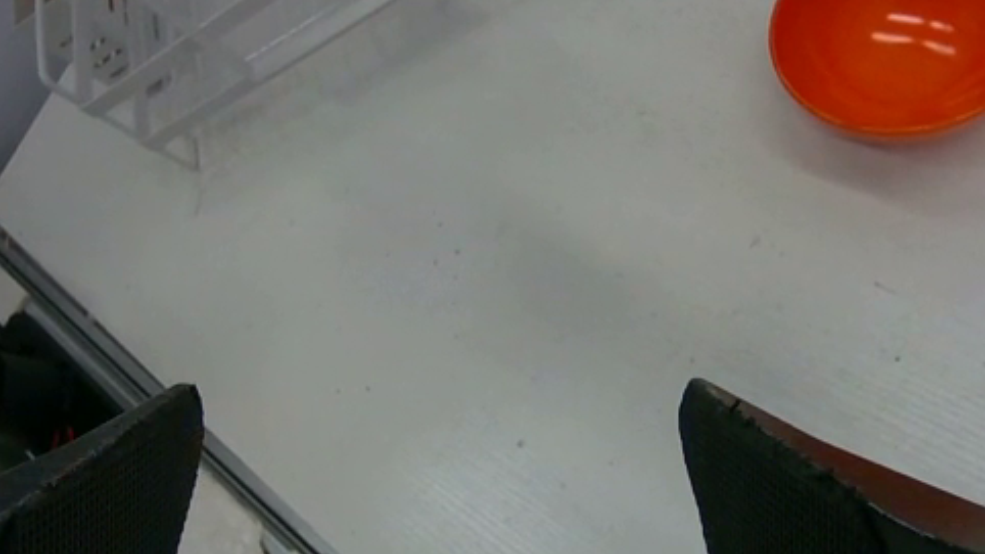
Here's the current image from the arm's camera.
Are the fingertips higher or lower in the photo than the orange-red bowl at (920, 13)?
Lower.
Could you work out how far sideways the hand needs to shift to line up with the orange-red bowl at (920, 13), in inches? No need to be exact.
9 in to the right.
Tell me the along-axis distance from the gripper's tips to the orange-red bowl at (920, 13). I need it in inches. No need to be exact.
10 in.
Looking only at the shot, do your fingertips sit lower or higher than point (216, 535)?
Higher.
